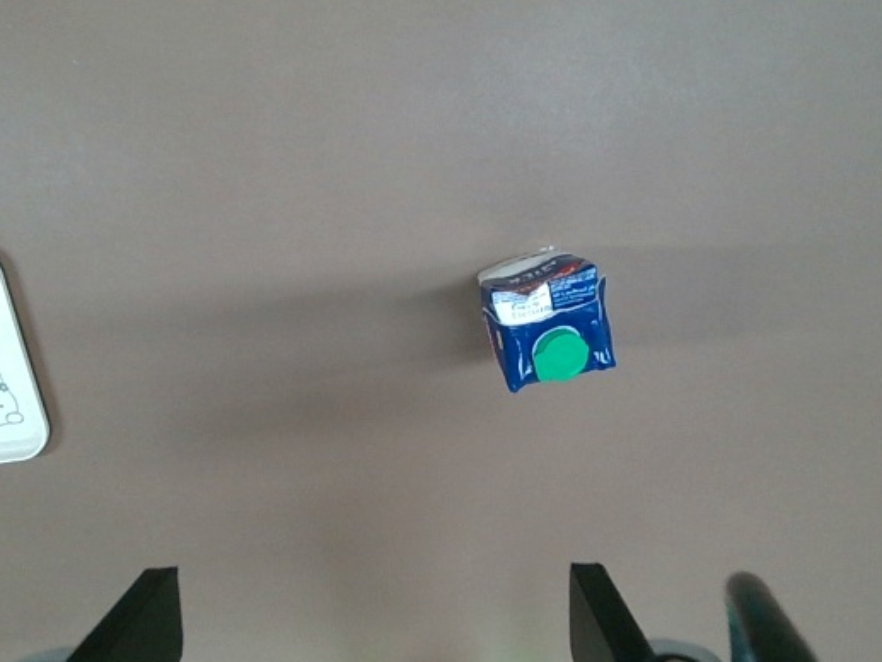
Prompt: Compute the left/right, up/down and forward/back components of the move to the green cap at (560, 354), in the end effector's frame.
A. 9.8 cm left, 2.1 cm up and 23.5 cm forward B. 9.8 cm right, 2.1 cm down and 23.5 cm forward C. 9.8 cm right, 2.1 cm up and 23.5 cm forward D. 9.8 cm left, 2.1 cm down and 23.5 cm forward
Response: C. 9.8 cm right, 2.1 cm up and 23.5 cm forward

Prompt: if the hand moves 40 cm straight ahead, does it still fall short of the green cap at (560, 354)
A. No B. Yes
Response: A. No

